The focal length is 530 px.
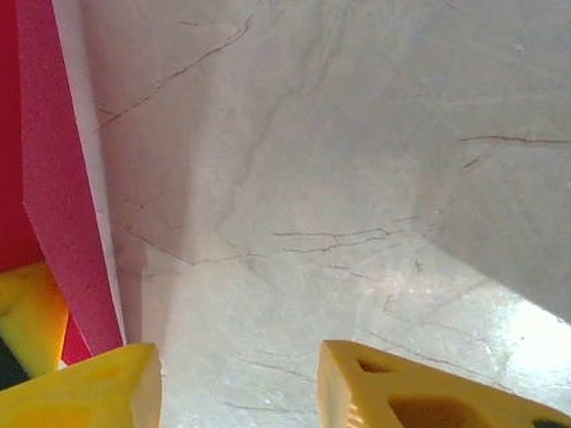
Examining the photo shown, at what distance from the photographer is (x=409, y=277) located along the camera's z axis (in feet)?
0.38

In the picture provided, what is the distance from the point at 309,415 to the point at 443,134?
0.09 m

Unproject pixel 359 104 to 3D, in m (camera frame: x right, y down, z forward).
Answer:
(0.015, -0.022, 0.108)

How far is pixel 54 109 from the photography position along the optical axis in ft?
0.46

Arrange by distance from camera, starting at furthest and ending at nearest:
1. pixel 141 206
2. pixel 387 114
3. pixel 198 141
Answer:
1. pixel 141 206
2. pixel 198 141
3. pixel 387 114

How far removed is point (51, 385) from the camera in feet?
0.24

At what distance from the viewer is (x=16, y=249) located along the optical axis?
160mm

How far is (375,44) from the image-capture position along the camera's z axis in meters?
0.10

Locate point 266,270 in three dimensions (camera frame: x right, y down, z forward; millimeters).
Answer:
(-5, 15, 142)

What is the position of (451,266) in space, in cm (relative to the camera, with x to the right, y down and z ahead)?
(3.3, 1.0, 11.0)

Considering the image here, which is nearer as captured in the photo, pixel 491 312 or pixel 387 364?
pixel 387 364

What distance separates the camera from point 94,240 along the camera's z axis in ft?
0.55

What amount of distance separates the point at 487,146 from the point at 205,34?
70 mm

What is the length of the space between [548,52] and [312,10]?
44mm

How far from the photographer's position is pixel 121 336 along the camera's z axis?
0.19m

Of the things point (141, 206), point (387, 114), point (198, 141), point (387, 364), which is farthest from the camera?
point (141, 206)

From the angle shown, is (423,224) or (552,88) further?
(423,224)

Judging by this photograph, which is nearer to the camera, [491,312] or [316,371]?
[491,312]

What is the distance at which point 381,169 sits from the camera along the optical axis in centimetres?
11.1

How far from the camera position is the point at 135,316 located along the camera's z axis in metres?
0.19

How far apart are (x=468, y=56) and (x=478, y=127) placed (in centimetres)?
1.3

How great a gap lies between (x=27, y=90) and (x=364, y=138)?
0.292ft

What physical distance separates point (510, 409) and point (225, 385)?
0.381 feet
